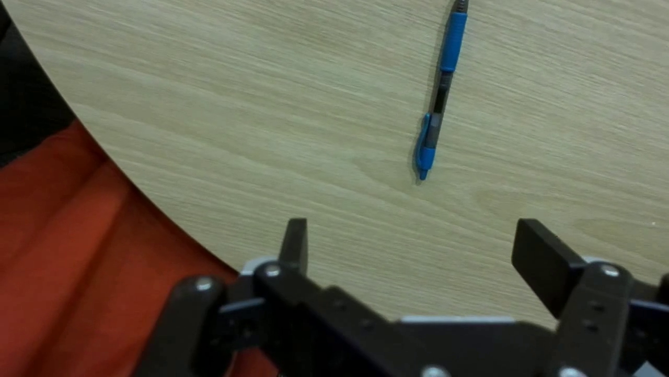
Report the point-to-point distance between pixel [569, 68] and pixel [238, 205]. [millimetres] Leave out the unit. 283
Give me the depth of pixel [370, 343]. [millimetres] Leave out the unit. 79
Which one is deeper in the image, pixel [72, 132] or pixel [14, 255]? pixel [72, 132]
Pixel [378, 263] from pixel [370, 343], distance, in millimetres? Leave out the unit. 292
Taking depth into account, what's the distance between pixel [72, 132] and pixel [14, 255], in millimetres? Leave out the unit. 148
From the camera, how far is pixel [227, 321], in millimetres? Leave out the unit. 109
Which is further into the scene, pixel [378, 263] or pixel [569, 68]? pixel [378, 263]
Tell me the distance from the camera to pixel [238, 205]. [millimetres] Leave out the unit. 318
